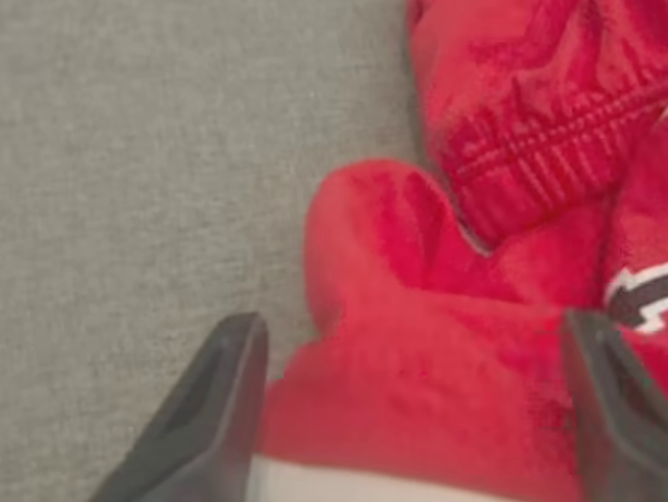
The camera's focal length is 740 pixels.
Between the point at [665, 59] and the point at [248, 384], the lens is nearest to the point at [248, 384].
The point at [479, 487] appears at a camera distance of 92 millimetres.
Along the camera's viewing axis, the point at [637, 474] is 74 millimetres out.
